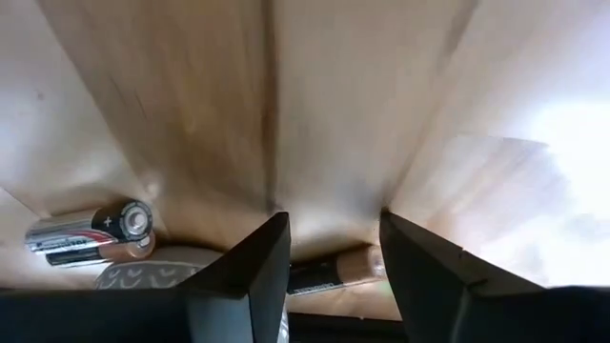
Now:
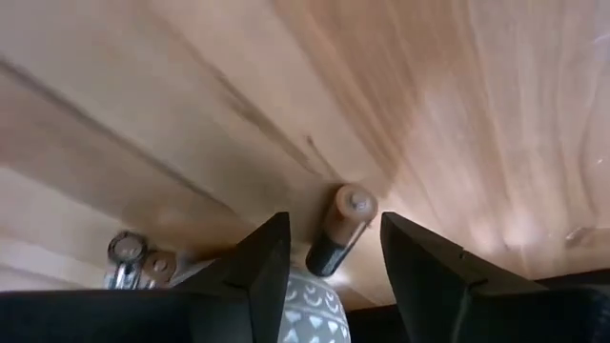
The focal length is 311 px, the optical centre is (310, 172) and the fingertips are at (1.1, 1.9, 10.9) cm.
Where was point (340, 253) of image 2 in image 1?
[330, 288]
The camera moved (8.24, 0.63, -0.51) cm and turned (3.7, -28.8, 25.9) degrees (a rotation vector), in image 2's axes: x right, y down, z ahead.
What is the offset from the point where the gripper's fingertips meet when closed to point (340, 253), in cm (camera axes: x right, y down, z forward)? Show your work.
Same point in image 1: (330, 288)
Lens distortion: small
With the camera's turn undone = (330, 288) rotated by (-3.7, 28.8, -25.9) degrees = (579, 274)
Shift in x = 579 - 340 = 239 px
Pixels from centre = 579 - 310 = 269 px
Depth = (focal length × move right - pixels from centre × move ahead) / shift = (311 × 8.24 - 269 × (-0.51)) / 239 = (2562.64 - (-137.19)) / 239 = 2699.83 / 239 = 11.3 cm
Right of the camera = (x - centre x) × depth / focal length = (340 - 310) × 11.3 / 311 = 1.1 cm
Down from the camera = (y - centre y) × depth / focal length = (253 - 172) × 11.3 / 311 = 2.9 cm
Offset = (right, down, depth) - fingertips = (1.1, 2.9, 11.3) - (1.1, 1.9, 10.9) = (0.0, 1.0, 0.4) cm
Would the fingertips close on that exact spot? maybe
